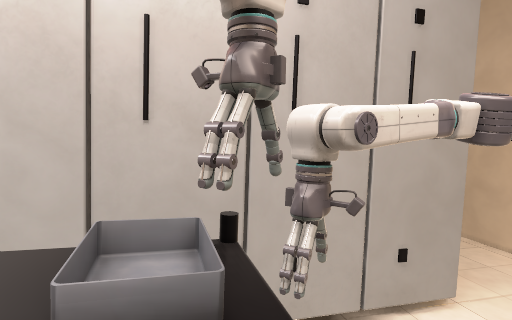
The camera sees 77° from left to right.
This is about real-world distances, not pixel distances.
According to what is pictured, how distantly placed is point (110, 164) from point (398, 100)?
1509mm

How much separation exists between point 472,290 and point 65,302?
2779mm

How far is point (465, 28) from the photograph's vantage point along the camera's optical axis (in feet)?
6.110

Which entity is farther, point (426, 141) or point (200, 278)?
point (426, 141)

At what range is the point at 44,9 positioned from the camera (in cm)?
126.3

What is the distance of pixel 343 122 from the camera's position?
43.8 centimetres

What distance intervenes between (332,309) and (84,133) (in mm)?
1529

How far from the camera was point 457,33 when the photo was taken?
72.78 inches

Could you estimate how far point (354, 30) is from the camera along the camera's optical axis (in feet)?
5.441

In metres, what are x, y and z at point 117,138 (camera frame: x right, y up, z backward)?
(-0.596, 0.093, -1.376)

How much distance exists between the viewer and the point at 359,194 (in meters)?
1.746

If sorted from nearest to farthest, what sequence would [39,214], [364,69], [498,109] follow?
[498,109] → [39,214] → [364,69]

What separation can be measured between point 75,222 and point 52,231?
92 millimetres

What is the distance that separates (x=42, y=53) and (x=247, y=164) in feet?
3.201

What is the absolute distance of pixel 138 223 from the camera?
1.661ft

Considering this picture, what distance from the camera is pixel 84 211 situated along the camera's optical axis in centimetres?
136.4

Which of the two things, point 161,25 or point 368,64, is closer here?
point 161,25

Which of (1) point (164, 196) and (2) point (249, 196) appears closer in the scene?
(1) point (164, 196)

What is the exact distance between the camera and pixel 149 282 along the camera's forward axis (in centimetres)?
30.6

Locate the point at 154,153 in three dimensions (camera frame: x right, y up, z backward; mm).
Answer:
(-452, 29, -1424)

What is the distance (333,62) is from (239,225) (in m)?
0.952

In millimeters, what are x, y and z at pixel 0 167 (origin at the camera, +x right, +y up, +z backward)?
(-1009, -30, -1263)

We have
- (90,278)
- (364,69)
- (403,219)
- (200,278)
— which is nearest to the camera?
(200,278)
